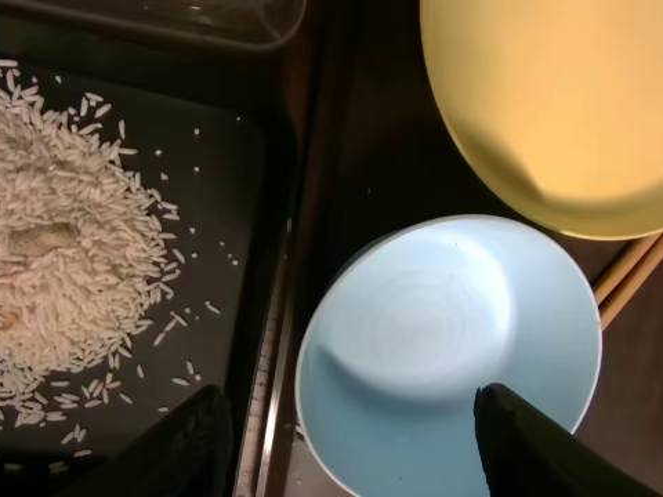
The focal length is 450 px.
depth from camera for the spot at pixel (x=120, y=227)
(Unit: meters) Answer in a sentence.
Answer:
The depth of the spot at pixel (x=120, y=227) is 0.18 meters.
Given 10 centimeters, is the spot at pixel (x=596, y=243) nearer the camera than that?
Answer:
no
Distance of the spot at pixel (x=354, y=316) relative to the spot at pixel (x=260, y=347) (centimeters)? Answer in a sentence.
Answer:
The real-world distance between the spot at pixel (x=260, y=347) and the spot at pixel (x=354, y=316) is approximately 4 centimeters.
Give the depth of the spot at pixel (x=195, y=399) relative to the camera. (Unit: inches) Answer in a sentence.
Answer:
From where the picture was taken, the spot at pixel (x=195, y=399) is about 3 inches away.
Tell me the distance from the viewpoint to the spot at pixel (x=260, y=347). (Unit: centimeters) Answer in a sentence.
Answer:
In this image, the depth of the spot at pixel (x=260, y=347) is roughly 20 centimeters.
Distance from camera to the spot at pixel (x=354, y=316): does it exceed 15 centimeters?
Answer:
yes
